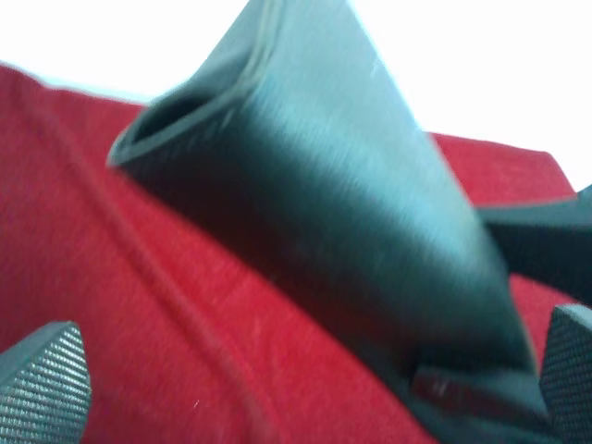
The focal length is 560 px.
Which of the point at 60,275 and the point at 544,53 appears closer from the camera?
the point at 60,275

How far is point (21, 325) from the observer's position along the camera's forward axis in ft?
1.023

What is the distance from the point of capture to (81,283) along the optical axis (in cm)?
34.3

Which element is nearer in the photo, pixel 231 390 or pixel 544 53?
pixel 231 390

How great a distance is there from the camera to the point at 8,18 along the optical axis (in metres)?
0.355

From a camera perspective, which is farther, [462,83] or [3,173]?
[462,83]

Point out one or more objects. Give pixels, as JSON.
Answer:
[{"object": "case", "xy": [314, 204]}]

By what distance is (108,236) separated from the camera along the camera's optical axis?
0.369 meters

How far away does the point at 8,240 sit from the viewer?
0.331 m

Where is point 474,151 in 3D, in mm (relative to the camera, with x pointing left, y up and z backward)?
(-203, 83, -655)

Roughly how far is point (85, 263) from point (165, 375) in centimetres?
8.5

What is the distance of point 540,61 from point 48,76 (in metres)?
0.449

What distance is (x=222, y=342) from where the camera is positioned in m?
0.378

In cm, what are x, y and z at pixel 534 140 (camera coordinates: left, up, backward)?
(-29.5, 10.4, -71.4)

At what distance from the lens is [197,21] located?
0.397 metres

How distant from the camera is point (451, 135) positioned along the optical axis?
64.0 centimetres

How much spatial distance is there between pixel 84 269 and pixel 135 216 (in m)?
0.055
